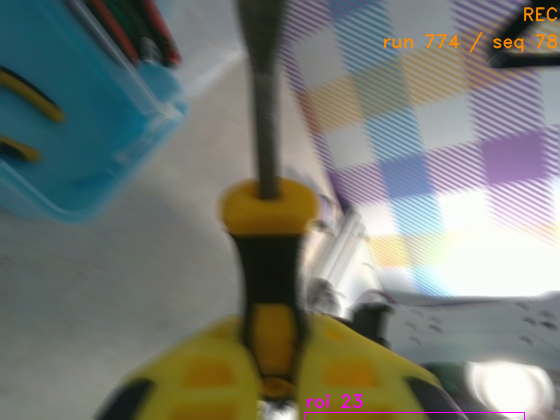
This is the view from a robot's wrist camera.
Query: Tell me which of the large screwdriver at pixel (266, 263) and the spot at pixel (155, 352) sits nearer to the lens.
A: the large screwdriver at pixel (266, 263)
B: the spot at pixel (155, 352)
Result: A
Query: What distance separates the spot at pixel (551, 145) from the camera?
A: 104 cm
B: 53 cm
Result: B
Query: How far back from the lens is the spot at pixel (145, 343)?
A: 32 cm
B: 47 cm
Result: A
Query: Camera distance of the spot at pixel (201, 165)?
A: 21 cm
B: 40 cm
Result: B
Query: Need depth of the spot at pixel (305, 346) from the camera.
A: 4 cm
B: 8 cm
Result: B
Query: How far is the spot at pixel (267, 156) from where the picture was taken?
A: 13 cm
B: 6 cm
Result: B
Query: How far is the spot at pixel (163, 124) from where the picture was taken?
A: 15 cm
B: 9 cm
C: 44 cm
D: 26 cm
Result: D
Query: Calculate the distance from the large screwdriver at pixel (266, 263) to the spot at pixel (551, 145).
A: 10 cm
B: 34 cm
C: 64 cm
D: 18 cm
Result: C
